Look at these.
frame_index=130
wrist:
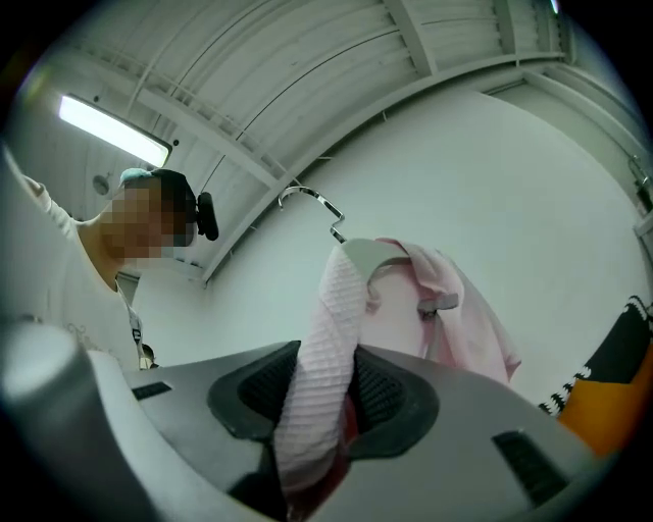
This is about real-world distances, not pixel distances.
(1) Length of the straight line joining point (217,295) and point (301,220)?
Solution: 142.9 centimeters.
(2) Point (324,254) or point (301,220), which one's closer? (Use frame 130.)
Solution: Point (324,254).
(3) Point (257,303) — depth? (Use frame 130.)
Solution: 115.7 centimeters.
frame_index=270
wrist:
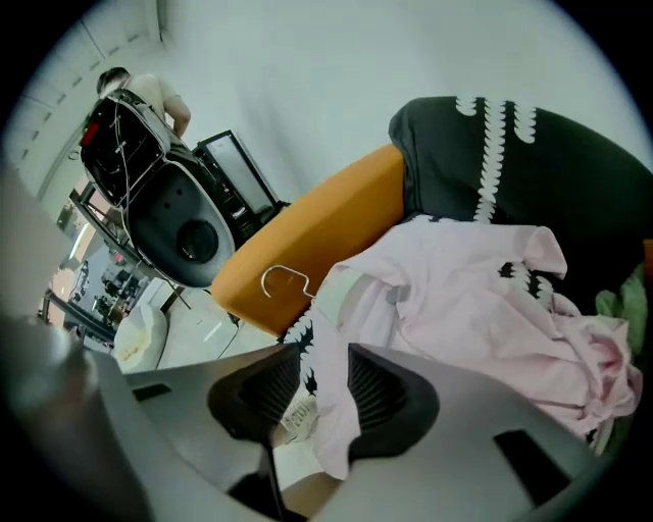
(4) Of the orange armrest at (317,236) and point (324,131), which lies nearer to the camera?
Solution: The orange armrest at (317,236).
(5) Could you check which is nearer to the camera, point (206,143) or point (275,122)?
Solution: Point (275,122).
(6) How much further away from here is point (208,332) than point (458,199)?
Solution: 57.4 centimeters.
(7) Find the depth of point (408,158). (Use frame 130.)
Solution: 79.5 centimeters.
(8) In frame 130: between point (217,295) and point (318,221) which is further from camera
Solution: Point (217,295).
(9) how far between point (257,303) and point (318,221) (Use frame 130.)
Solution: 81.4 centimeters.
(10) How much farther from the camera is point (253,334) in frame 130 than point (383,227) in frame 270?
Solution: 65.9 centimeters.
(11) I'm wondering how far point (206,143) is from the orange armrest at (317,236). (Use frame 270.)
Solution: 147.4 centimeters.
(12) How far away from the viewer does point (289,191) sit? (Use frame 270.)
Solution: 120.7 centimeters.
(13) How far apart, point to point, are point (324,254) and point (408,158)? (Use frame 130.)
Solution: 81.8 centimeters.
